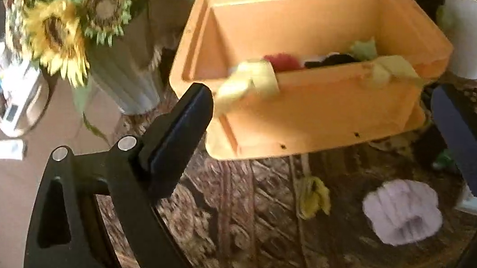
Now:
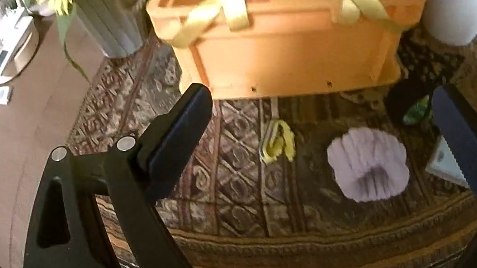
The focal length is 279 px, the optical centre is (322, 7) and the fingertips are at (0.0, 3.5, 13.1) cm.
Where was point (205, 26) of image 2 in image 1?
[235, 100]
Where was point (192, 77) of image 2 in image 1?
[220, 140]
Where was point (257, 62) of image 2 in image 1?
[285, 122]
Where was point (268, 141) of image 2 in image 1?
[304, 198]
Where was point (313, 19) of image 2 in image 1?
[342, 85]
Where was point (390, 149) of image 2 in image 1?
[424, 197]
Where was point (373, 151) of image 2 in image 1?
[410, 203]
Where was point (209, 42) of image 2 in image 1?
[237, 110]
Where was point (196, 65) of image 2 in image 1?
[225, 131]
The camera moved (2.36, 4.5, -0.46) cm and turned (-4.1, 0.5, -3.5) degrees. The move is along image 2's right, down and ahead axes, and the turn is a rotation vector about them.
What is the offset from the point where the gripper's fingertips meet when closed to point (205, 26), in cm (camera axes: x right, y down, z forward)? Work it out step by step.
In image 1: (235, 100)
Lens distortion: too large to triangulate
Estimated depth ~ 24.3 cm
Right of the camera ~ -10.9 cm
Down from the camera ~ 1.8 cm
Offset = (right, down, depth) - fingertips = (-10.9, 1.8, 24.3) - (0.0, 3.5, 13.1) = (-10.9, -1.7, 11.2) cm
Would closing now pinch that exact spot? no
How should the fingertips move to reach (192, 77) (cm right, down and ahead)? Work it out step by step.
In image 1: (220, 140)
Lens distortion: too large to triangulate
Estimated depth ~ 30.4 cm
Right of the camera ~ -15.8 cm
Down from the camera ~ 8.5 cm
Offset = (right, down, depth) - fingertips = (-15.8, 8.5, 30.4) - (0.0, 3.5, 13.1) = (-15.8, 5.0, 17.3) cm
Would closing now pinch that exact spot? no
